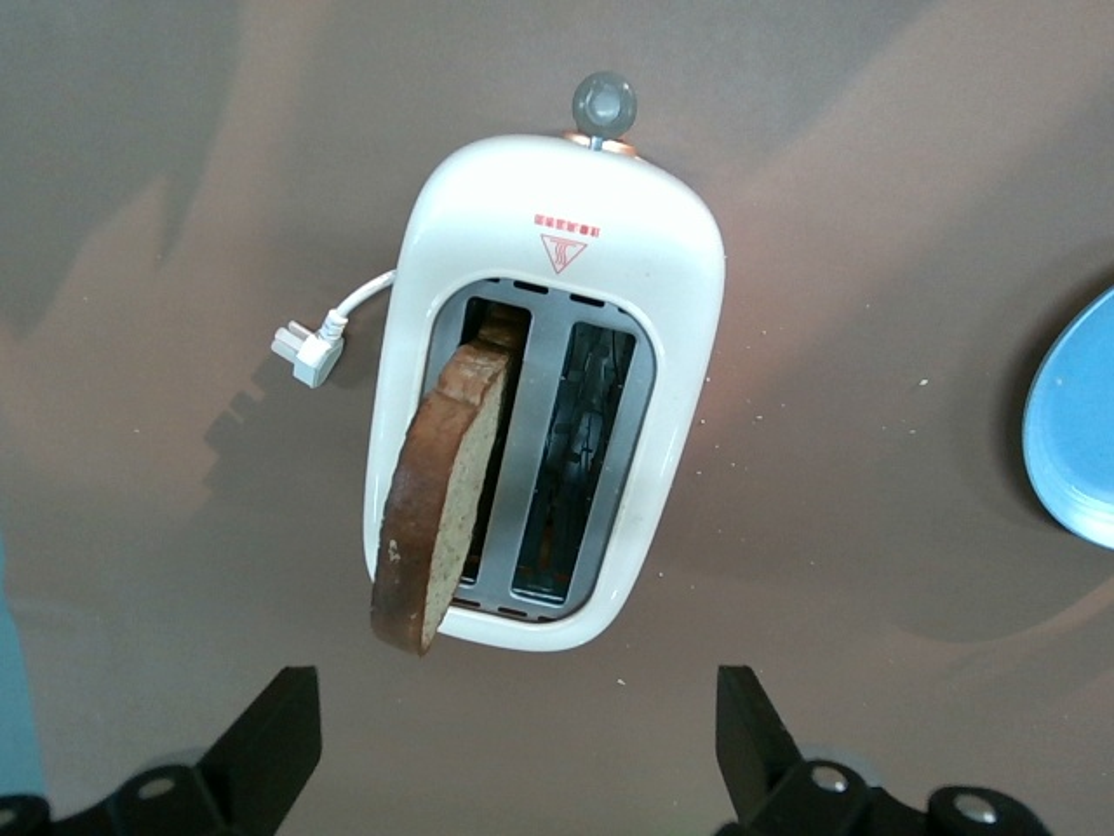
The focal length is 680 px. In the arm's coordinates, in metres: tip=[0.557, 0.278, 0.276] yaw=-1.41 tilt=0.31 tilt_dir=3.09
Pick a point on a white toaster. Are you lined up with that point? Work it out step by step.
White toaster: at (561, 188)
Spot straight below the gripper: (558, 454)
Offset right in the image ≈ 0.003 m
Offset up in the image ≈ 0.107 m
Image right, in the arm's axes = (cos(yaw), sin(yaw)) = (cos(-1.41), sin(-1.41)) = (0.160, -0.987)
Image up, in the arm's axes = (-sin(yaw), cos(yaw)) = (0.987, 0.160)
Move = offset right × image right + offset up × image up = 0.003 × (0.160, -0.987) + 0.107 × (0.987, 0.160) = (0.106, 0.014) m
New position = tip + move = (0.557, 0.278) + (0.106, 0.014) = (0.663, 0.292) m
Length of the move = √(0.106² + 0.014²) = 0.107 m
Lined up (within 0.02 m)? 0.107 ≥ 0.02, so no
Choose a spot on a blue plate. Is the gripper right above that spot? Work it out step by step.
Blue plate: at (1080, 438)
Spot straight below the gripper: (558, 454)
Offset right in the image ≈ 0.320 m
Offset up in the image ≈ -0.054 m (as if seen from straight overhead; perspective puts the point's pixel above the landing spot)
Image right, in the arm's axes = (cos(yaw), sin(yaw)) = (cos(-1.41), sin(-1.41)) = (0.160, -0.987)
Image up, in the arm's axes = (-sin(yaw), cos(yaw)) = (0.987, 0.160)
Move = offset right × image right + offset up × image up = 0.320 × (0.160, -0.987) + (-0.054) × (0.987, 0.160) = (-0.002, -0.324) m
New position = tip + move = (0.557, 0.278) + (-0.002, -0.324) = (0.555, -0.046) m
Length of the move = √((-0.002)² + (-0.324)²) = 0.324 m
Lined up (within 0.02 m)? 0.324 ≥ 0.02, so no
